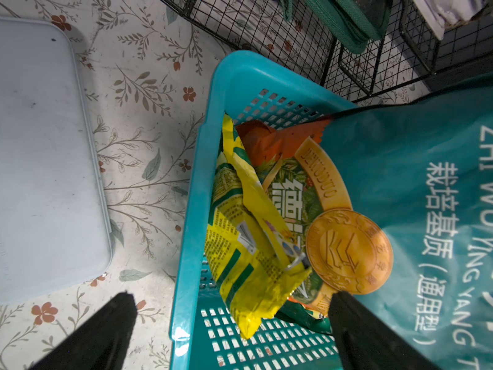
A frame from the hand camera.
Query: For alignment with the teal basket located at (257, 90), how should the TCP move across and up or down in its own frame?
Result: right: 1.0 inches and up: 2.9 inches
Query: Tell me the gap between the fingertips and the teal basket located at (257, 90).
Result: approximately 6.2 inches
